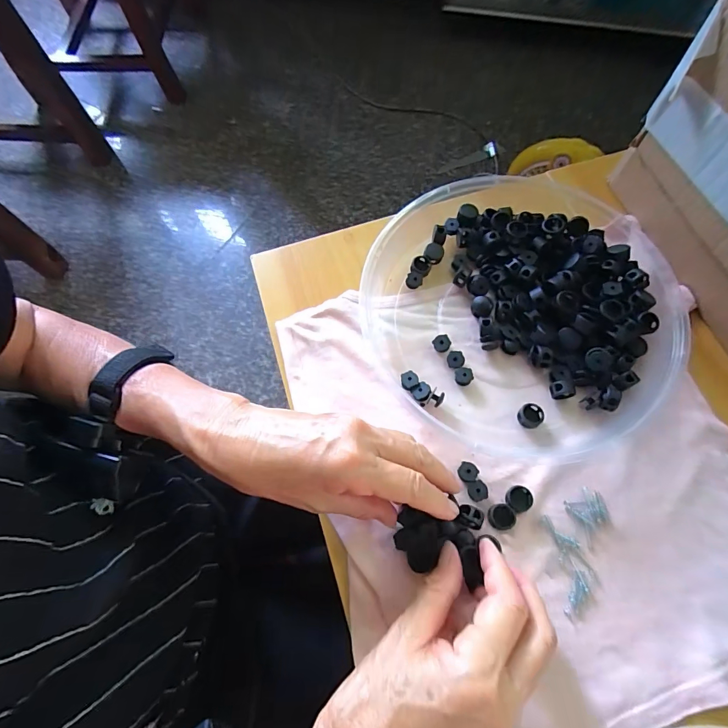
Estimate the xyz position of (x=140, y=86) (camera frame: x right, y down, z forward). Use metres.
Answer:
(-0.643, -0.798, 1.154)

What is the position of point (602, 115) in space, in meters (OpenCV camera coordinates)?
(0.647, -0.673, 1.086)

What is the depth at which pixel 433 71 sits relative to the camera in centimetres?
119.5

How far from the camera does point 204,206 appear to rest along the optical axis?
3.410 feet

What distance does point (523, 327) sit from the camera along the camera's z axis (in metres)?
0.32

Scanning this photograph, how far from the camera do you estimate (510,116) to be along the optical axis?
1144 millimetres

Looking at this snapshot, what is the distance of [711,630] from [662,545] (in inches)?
1.99

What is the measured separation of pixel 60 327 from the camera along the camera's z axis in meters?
0.30

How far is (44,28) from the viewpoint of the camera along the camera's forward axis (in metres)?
1.30

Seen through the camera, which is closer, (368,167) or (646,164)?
(646,164)

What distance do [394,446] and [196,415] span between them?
122 millimetres

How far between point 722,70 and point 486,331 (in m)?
0.22

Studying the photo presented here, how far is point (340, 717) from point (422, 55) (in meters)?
1.47

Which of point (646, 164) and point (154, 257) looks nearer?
point (646, 164)

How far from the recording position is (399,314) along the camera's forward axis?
0.34 metres

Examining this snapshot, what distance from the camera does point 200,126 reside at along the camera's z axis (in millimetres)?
1105

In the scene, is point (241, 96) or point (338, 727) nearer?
point (338, 727)

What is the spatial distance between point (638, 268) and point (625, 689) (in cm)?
28.6

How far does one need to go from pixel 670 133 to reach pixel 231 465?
38.6cm

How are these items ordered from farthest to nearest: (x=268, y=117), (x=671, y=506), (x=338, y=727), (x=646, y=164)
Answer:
1. (x=268, y=117)
2. (x=646, y=164)
3. (x=671, y=506)
4. (x=338, y=727)

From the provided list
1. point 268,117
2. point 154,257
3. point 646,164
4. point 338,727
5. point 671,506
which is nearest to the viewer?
point 338,727

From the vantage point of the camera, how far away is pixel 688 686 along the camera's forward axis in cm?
23.9

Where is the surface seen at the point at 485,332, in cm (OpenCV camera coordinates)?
(9.6, -2.5, 31.5)
